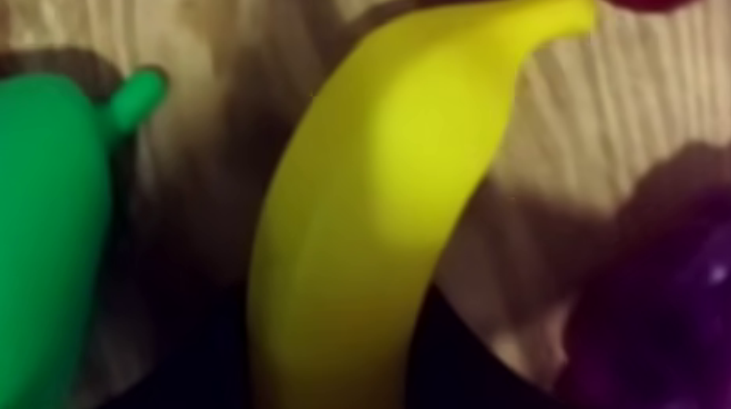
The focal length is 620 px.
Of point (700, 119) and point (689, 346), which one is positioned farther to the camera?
point (700, 119)

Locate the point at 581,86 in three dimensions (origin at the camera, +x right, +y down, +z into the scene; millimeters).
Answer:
(48, -26, 129)

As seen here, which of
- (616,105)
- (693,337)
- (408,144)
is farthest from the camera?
(616,105)

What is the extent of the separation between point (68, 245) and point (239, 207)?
0.140ft

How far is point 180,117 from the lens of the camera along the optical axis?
0.117 m

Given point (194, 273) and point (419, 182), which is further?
point (194, 273)

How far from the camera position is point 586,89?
13.0cm

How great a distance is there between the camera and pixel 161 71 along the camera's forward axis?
0.114 meters

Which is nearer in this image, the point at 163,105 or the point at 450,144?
the point at 450,144

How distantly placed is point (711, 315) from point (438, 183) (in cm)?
6.7

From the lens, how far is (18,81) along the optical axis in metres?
0.095

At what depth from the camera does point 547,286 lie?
14.6cm

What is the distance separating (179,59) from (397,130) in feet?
0.165

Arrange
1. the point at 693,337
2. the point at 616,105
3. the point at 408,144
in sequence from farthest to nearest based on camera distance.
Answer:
the point at 616,105 > the point at 693,337 > the point at 408,144

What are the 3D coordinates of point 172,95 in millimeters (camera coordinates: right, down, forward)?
(-38, -21, 116)

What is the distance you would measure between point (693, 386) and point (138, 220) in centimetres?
12.2

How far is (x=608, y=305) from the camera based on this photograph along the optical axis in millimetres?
132

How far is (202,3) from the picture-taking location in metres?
0.111

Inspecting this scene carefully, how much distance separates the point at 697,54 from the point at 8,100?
0.149 metres

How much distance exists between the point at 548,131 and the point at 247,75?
6.6 centimetres

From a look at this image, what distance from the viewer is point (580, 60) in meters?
0.127

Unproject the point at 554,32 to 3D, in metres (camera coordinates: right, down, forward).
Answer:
(0.036, -0.032, 0.108)

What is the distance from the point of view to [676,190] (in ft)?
0.470
